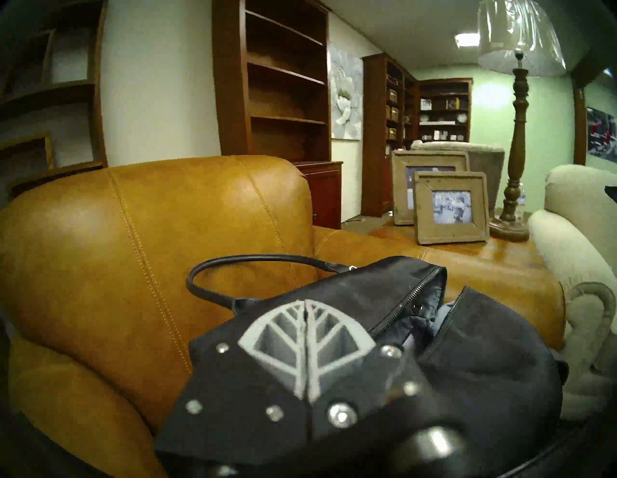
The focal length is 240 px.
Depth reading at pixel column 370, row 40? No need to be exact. Somewhere near 2.8 m.
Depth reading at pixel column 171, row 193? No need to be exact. Somewhere near 0.4 m.
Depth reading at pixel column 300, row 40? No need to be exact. Somewhere near 1.6 m.
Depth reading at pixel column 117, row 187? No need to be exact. Somewhere near 0.4 m.
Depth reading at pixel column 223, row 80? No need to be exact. Somewhere near 1.4 m.
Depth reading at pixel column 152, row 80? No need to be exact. Somewhere near 1.1 m.
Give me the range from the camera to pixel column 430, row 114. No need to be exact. It's roughly 3.9 m from the lens.
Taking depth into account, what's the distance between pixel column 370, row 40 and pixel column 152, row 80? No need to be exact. Best guess: 3.0 m.
